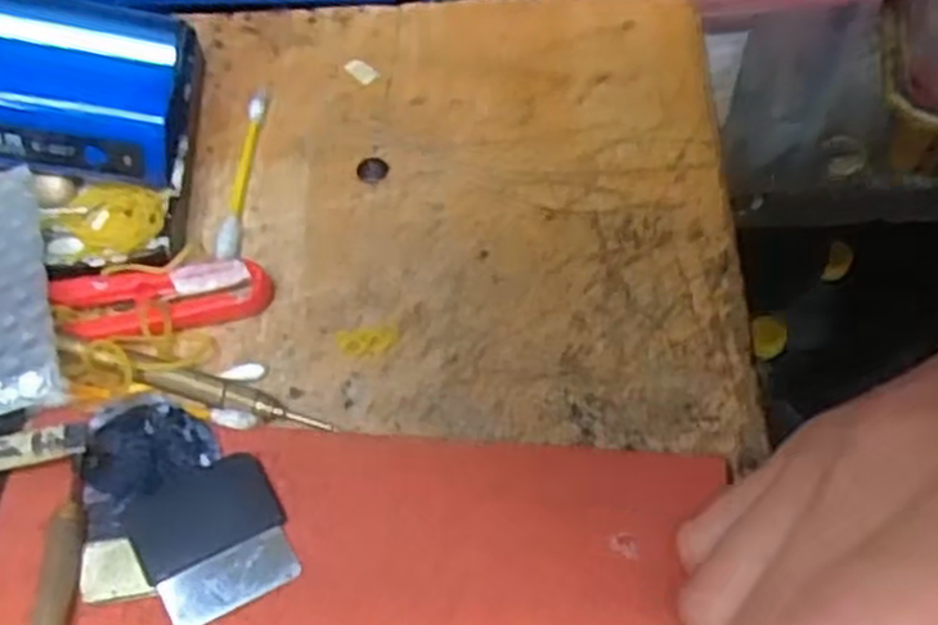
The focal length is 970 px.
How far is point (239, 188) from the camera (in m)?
0.32
